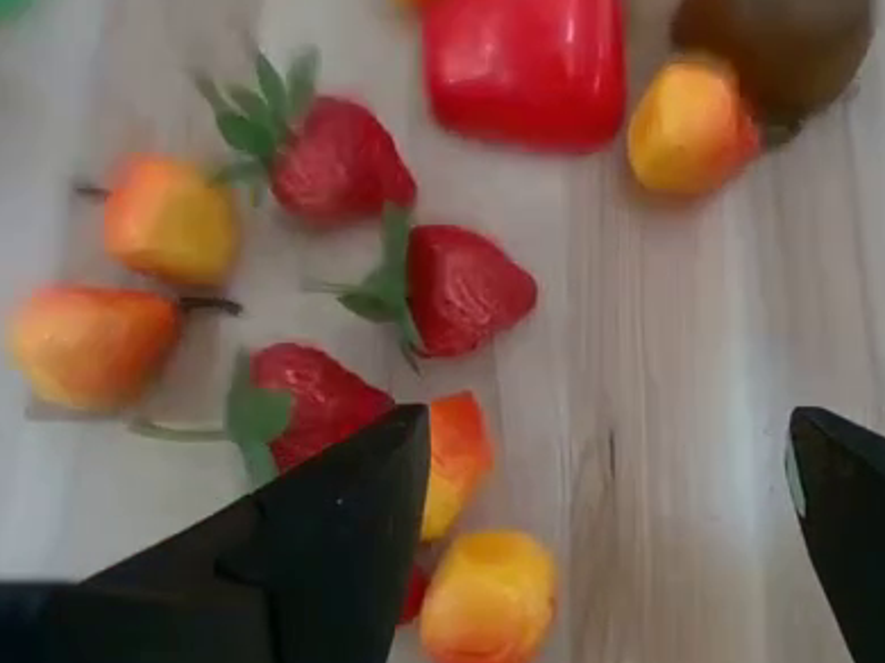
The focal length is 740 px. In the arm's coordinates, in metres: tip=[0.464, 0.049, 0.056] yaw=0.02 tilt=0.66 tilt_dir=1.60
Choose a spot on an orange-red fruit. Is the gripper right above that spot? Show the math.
Orange-red fruit: at (89, 339)
Where the gripper would land: (587, 472)
Gap right in the picture ~ -0.111 m
Gap up in the picture ~ 0.025 m
Picture right, in the arm's axes = (cos(yaw), sin(yaw)) = (cos(0.02), sin(0.02)) = (1.000, 0.020)
Picture up, in the arm's axes = (-sin(yaw), cos(yaw)) = (-0.020, 1.000)
Move = gap right * picture right + gap up * picture up = -0.111 * (1.000, 0.020) + 0.025 * (-0.020, 1.000) = (-0.112, 0.023) m
Goal = tip + move = (0.464, 0.049) + (-0.112, 0.023) = (0.352, 0.072) m
Length of the move = sqrt((-0.112)**2 + 0.023**2) = 0.114 m
Lined up (within 0.02 m)? 0.114 >= 0.02, so no
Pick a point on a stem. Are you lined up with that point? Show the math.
Stem: at (194, 303)
Where the gripper would land: (587, 472)
Gap right in the picture ~ -0.098 m
Gap up in the picture ~ 0.040 m
Picture right, in the arm's axes = (cos(yaw), sin(yaw)) = (cos(0.02), sin(0.02)) = (1.000, 0.020)
Picture up, in the arm's axes = (-sin(yaw), cos(yaw)) = (-0.020, 1.000)
Move = gap right * picture right + gap up * picture up = -0.098 * (1.000, 0.020) + 0.040 * (-0.020, 1.000) = (-0.099, 0.038) m
Goal = tip + move = (0.464, 0.049) + (-0.099, 0.038) = (0.365, 0.087) m
Length of the move = sqrt((-0.099)**2 + 0.038**2) = 0.106 m
Lined up (within 0.02 m)? 0.106 >= 0.02, so no
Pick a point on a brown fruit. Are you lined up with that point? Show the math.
Brown fruit: at (774, 12)
Where the gripper would land: (587, 472)
Gap right in the picture ~ 0.045 m
Gap up in the picture ~ 0.107 m
Picture right, in the arm's axes = (cos(yaw), sin(yaw)) = (cos(0.02), sin(0.02)) = (1.000, 0.020)
Picture up, in the arm's axes = (-sin(yaw), cos(yaw)) = (-0.020, 1.000)
Move = gap right * picture right + gap up * picture up = 0.045 * (1.000, 0.020) + 0.107 * (-0.020, 1.000) = (0.043, 0.108) m
Goal = tip + move = (0.464, 0.049) + (0.043, 0.108) = (0.507, 0.157) m
Length of the move = sqrt(0.043**2 + 0.108**2) = 0.116 m
Lined up (within 0.02 m)? 0.116 >= 0.02, so no
